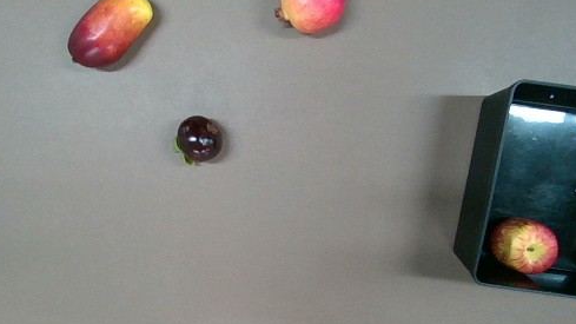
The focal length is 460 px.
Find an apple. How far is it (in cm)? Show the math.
Location: (523, 244)
Edge pixels: (524, 218), (524, 272)
Span in the image = 272 - 218 = 54 px
Actual span: about 6.9 cm
Depth = focal length * actual span / span in the image = 460 * 6.9 / 54 = 58.8 cm
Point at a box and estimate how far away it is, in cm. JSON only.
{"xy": [536, 169], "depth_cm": 62.0}
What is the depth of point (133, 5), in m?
0.57
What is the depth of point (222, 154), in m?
0.64
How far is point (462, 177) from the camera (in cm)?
62.8
